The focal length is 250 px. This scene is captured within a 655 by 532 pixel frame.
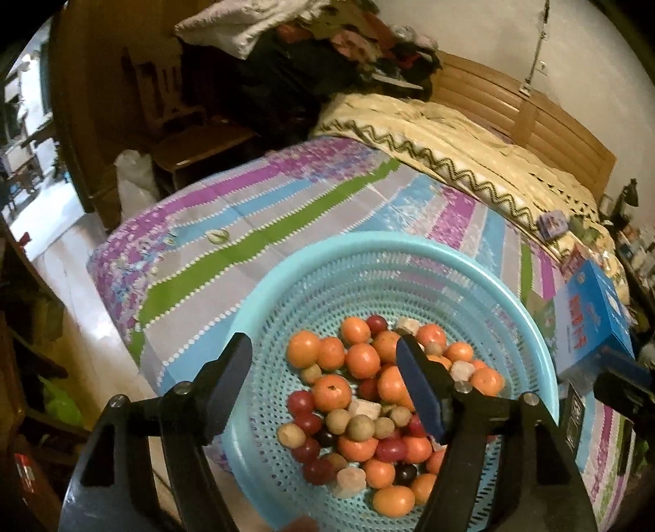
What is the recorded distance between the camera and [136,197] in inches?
35.49

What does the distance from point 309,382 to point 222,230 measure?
0.289 meters

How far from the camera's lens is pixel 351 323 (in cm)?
30.0

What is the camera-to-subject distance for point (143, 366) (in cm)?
24.5

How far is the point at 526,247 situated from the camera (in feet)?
1.760

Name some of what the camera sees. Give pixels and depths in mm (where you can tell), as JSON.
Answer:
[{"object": "light blue perforated basket", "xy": [409, 254], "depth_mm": 299}, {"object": "blue carton", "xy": [593, 323]}]

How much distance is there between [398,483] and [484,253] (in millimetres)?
482

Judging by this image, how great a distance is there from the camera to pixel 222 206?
0.445 m

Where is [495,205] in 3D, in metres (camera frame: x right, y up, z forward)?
(0.510, 0.203, 0.618)

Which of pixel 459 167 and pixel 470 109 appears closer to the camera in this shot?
pixel 459 167

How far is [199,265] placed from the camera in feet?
1.115

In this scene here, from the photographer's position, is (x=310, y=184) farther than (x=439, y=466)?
Yes

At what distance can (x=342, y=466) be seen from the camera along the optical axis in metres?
0.189

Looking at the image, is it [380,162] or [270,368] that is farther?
[380,162]

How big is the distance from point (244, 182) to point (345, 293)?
14.88 inches

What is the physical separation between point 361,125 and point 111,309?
88.0 centimetres

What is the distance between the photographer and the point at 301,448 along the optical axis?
0.621ft

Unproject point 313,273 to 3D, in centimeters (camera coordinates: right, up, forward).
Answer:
(-1.4, 0.0, 25.8)
